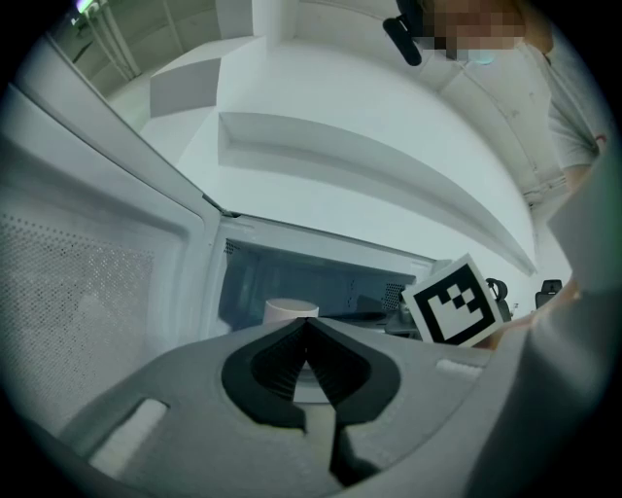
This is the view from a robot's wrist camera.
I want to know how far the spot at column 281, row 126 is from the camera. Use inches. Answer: The spot at column 281, row 126 appears at a camera distance of 18.9 inches.
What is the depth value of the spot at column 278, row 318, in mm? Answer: Measured from the camera, the spot at column 278, row 318 is 195 millimetres away.
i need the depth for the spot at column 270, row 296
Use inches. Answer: Measured from the camera, the spot at column 270, row 296 is 16.8 inches away.
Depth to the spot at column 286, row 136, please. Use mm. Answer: The depth of the spot at column 286, row 136 is 529 millimetres.
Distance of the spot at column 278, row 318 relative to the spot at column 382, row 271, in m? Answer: The distance from the spot at column 382, row 271 to the spot at column 278, row 318 is 0.167 metres.
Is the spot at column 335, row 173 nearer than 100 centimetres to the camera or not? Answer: yep
